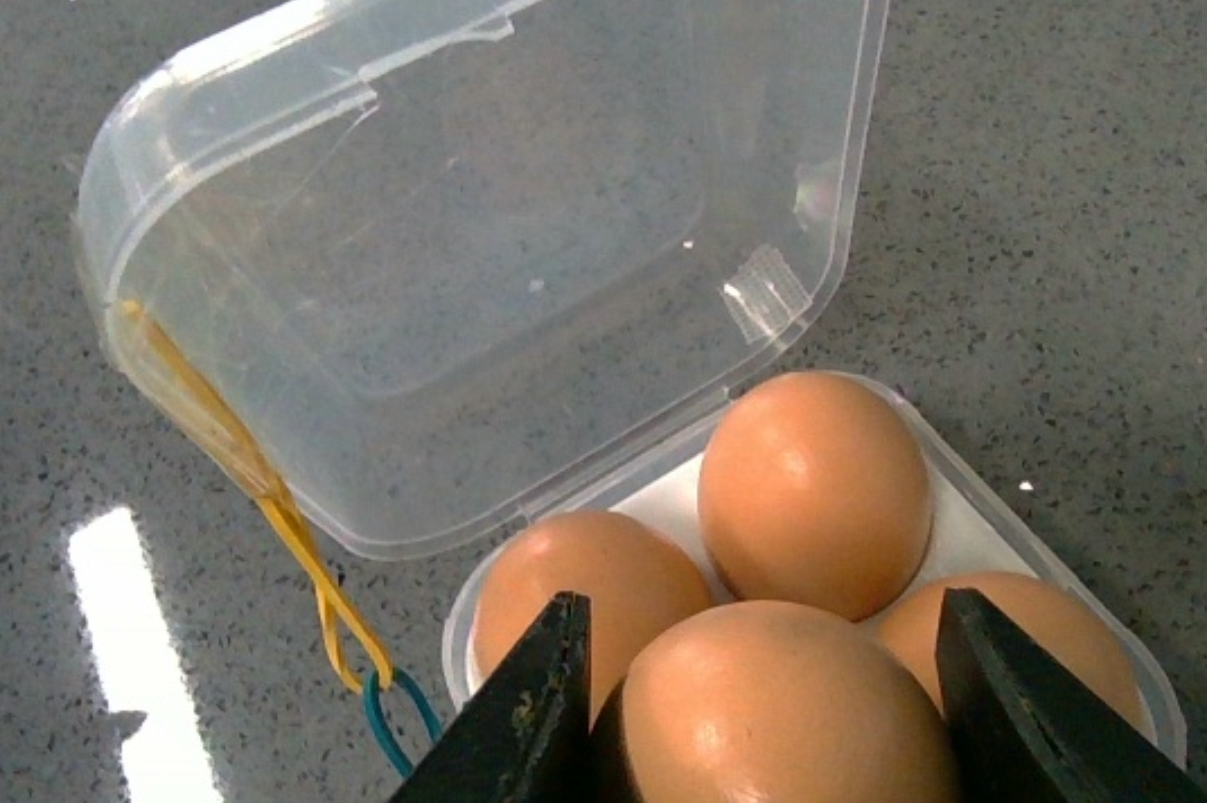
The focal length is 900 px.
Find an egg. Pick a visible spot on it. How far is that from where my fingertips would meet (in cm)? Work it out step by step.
Where the fingertips would meet: pixel (742, 621), depth: about 10.0 cm
Egg: pixel (777, 797), depth: about 7.8 cm
Ahead = object depth - fingertip depth = 7.8 - 10.0 = -2.2 cm
Right of the fingertips: about 0.1 cm
Down from the fingertips: about 1.0 cm
Total distance = sqrt(ahead^2 + right^2 + down^2) = sqrt((-2.2)^2 + 0.1^2 + 1.0^2) = 2.4 cm
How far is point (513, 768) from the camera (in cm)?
7.0
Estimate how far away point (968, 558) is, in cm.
16.1
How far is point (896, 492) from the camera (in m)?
0.152
